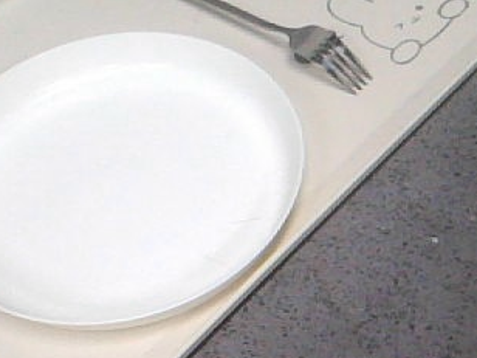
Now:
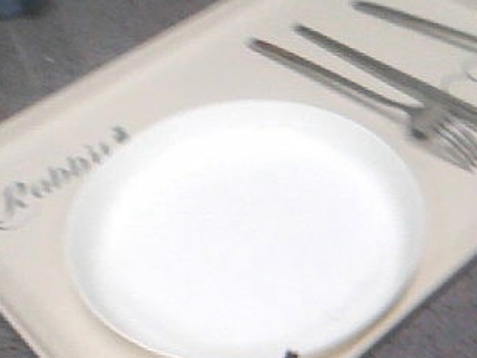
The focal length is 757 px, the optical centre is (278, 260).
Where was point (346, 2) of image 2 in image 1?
out of view
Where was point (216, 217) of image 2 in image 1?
[88, 163]
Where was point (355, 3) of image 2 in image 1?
out of view
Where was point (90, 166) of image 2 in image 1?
out of view
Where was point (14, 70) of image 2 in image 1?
out of view
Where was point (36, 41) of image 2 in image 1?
out of view
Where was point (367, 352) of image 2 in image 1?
[251, 293]
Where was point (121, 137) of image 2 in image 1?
out of view
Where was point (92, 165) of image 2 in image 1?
out of view
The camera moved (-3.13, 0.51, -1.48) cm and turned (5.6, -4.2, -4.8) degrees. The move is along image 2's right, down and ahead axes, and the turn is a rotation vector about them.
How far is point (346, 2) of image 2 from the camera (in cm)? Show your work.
Match in image 1: out of view, so can't triangulate
Depth by eye ≈ 55.0 cm
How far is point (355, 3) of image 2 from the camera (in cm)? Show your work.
Match in image 1: out of view, so can't triangulate
Depth by eye ≈ 54.6 cm
